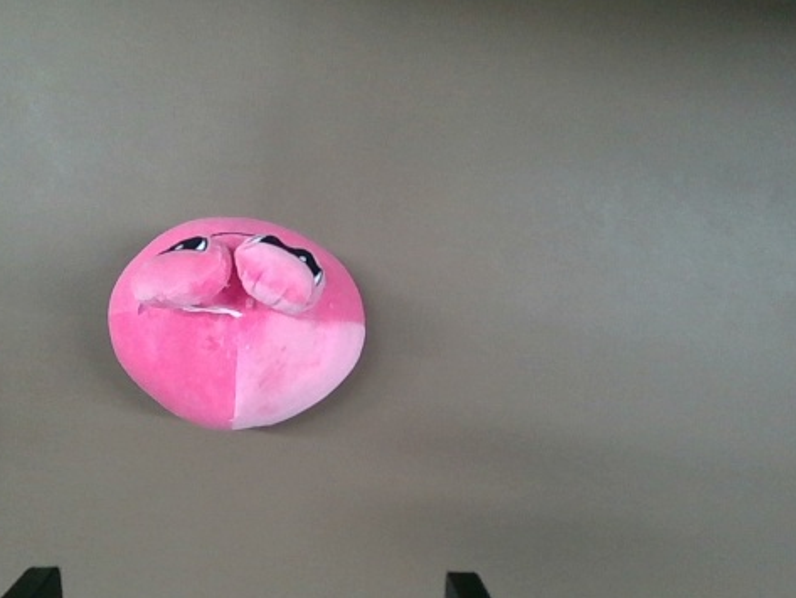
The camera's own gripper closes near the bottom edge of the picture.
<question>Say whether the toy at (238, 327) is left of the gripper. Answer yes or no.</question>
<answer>Yes.</answer>
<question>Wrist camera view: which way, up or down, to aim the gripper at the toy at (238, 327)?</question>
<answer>Up.</answer>
